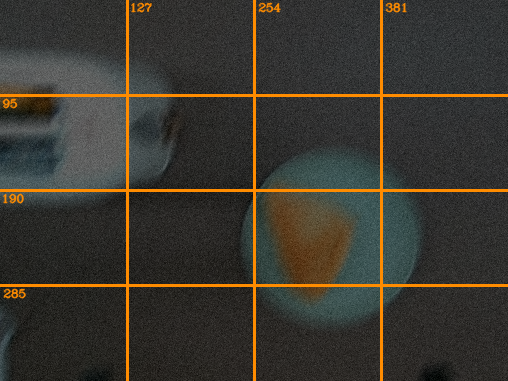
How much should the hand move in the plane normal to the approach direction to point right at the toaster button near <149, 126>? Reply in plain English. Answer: Before approaching the toaster button near <149, 126>, the arm must first move 12.8 cm to the left and 6.5 cm up.
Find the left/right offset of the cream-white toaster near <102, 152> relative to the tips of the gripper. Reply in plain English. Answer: I need to move sideways to line up with the cream-white toaster near <102, 152>, and the move is 16.5 cm to the left.
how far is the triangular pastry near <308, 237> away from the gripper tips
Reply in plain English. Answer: The triangular pastry near <308, 237> is located 41.3 cm from the end effector's fingertips.
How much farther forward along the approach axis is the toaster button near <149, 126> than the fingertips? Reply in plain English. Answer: The forward offset of the toaster button near <149, 126> from the gripper's fingertips along the tool axis is 31.6 cm.
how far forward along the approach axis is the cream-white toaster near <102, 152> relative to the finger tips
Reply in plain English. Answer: The axial distance from the jaws to the cream-white toaster near <102, 152> is 29.9 cm.
